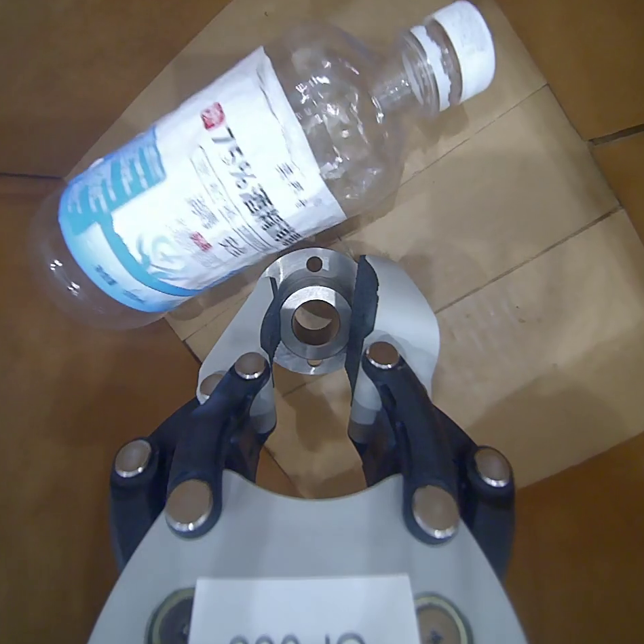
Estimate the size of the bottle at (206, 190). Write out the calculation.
Physical span ≈ 17.3 cm
Edges: (43, 285), (487, 27)
Apparent span = √((487 - 43)² + (285 - 27)²) = 514 px
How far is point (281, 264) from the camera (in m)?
0.128
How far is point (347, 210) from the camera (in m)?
0.103
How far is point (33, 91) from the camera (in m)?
0.120
